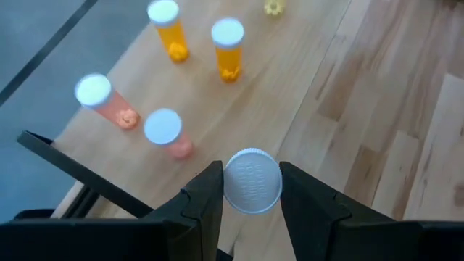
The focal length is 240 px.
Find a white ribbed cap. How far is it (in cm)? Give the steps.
Pixel: (252, 180)
Opposite edges: (253, 148), (253, 214)
Span in pixels = 214 - 148 = 66 px
True span ~ 2.7 cm
Distance = focal length * true span / span in pixels = 240 * 2.7 / 66 = 9.8 cm
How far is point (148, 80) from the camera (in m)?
0.243
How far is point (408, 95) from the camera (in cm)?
38.9
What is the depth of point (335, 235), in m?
0.060
